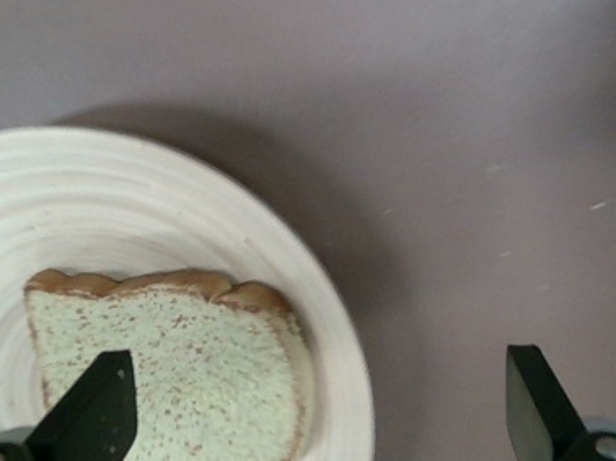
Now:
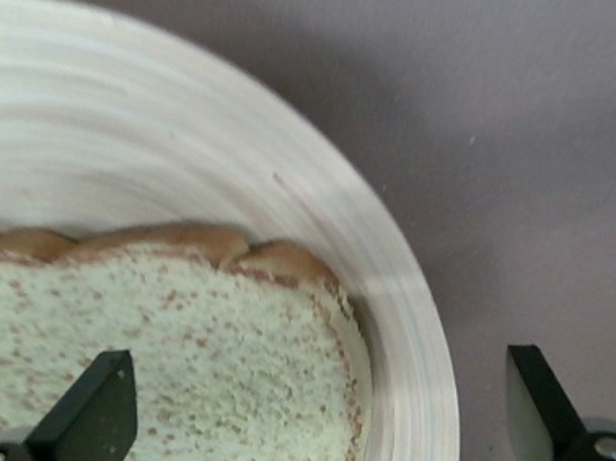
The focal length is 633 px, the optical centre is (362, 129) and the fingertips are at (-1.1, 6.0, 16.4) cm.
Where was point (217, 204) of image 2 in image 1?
[210, 257]
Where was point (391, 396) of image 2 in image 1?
[328, 388]
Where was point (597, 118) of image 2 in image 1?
[476, 195]
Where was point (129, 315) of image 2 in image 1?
[152, 331]
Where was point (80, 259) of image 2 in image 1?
[121, 295]
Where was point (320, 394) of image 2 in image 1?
[276, 385]
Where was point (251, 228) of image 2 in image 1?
[232, 274]
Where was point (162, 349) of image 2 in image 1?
[173, 354]
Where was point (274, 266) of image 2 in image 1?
[245, 299]
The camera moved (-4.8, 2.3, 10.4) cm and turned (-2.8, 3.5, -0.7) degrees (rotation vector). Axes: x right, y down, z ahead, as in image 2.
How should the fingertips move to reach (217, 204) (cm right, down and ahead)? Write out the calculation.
In image 1: (210, 257)
Lens distortion: small
Without the rotation = (210, 257) rotated by (2.8, -3.5, 0.7) degrees = (169, 225)
Shift in x = 169 - 217 = -48 px
Pixels from centre = 169 - 362 = -193 px
Depth = (focal length × move right - pixels from centre × move ahead) / shift = (633 × (-4.8) - (-193) × 10.4) / (-48) = (-3038.4 - (-2007.2)) / (-48) = -1031.2 / (-48) = 21.5 cm
Right of the camera = (x - centre x) × depth / focal length = (217 - 362) × 21.5 / 633 = -4.9 cm
Down from the camera = (y - centre y) × depth / focal length = (204 - 129) × 21.5 / 633 = 2.5 cm
From the fingertips = (right, down, depth) - fingertips = (-4.9, 2.5, 21.5) - (-1.1, 6.0, 16.4) = (-3.8, -3.5, 5.1) cm
If I closed now, would that point be between the fingertips? no
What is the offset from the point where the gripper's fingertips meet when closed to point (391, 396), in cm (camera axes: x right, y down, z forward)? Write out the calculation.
In image 1: (328, 388)
Lens distortion: small
Without the rotation = (328, 388) rotated by (2.8, -3.5, 0.7) degrees = (287, 353)
Shift in x = 287 - 391 = -104 px
Pixels from centre = 287 - 362 = -75 px
Depth = (focal length × move right - pixels from centre × move ahead) / shift = (633 × (-4.8) - (-75) × 10.4) / (-104) = (-3038.4 - (-780)) / (-104) = -2258.4 / (-104) = 21.7 cm
Right of the camera = (x - centre x) × depth / focal length = (391 - 362) × 21.7 / 633 = 1.0 cm
Down from the camera = (y - centre y) × depth / focal length = (396 - 129) × 21.7 / 633 = 9.2 cm
From the fingertips = (right, down, depth) - fingertips = (1.0, 9.2, 21.7) - (-1.1, 6.0, 16.4) = (2.1, 3.2, 5.3) cm
If I closed now, would that point be between the fingertips? no
